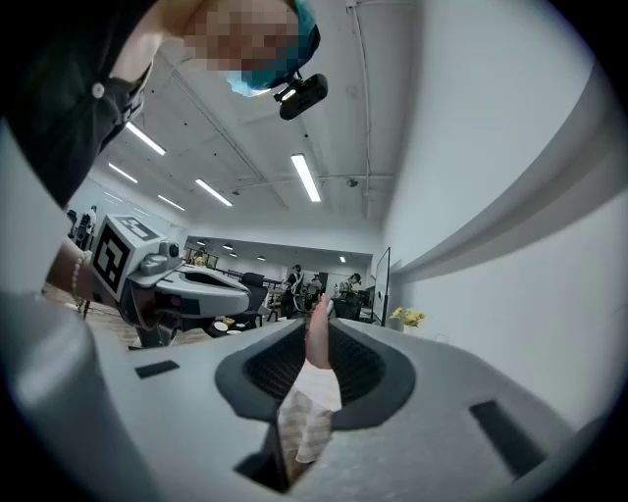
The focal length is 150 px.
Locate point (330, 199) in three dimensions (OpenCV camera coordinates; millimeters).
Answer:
(364, -1212, 3579)

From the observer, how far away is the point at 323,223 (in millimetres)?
4032

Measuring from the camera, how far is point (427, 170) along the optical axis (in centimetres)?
93.0

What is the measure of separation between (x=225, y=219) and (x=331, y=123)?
16.473 ft

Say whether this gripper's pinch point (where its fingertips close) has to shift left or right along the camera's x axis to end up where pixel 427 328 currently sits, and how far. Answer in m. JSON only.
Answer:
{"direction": "right", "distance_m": 0.962}

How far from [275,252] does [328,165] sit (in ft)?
12.794

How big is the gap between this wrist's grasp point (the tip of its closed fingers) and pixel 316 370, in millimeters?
679

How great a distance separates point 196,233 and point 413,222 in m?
7.325

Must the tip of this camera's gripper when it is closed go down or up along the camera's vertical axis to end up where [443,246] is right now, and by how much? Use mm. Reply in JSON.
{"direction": "up", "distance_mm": 63}

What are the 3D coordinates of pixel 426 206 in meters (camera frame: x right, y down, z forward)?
(0.870, -0.329, 0.987)

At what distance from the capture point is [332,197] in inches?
131.27

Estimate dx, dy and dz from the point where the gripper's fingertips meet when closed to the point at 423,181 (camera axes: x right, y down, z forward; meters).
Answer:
(0.909, -0.609, 0.916)

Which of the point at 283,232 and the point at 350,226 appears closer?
the point at 350,226

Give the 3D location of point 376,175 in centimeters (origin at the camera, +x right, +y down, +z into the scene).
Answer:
(100.2, -120.9, 220.7)

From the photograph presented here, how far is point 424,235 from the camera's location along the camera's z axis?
101.3cm

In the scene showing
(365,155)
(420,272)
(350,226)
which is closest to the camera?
(420,272)

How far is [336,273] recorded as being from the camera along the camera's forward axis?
5.233 metres

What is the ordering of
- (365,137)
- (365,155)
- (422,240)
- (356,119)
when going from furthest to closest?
(365,155) > (365,137) > (356,119) > (422,240)

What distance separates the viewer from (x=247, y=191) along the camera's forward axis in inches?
158.01

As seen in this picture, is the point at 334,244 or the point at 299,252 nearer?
the point at 334,244

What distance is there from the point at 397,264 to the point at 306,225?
2.878m

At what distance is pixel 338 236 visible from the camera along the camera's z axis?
381.7 centimetres

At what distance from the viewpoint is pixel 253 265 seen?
5.658 meters

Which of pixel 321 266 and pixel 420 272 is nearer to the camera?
pixel 420 272

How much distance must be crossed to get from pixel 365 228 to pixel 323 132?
2446 mm

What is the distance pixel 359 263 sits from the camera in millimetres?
5203

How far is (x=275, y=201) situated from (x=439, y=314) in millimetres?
4507
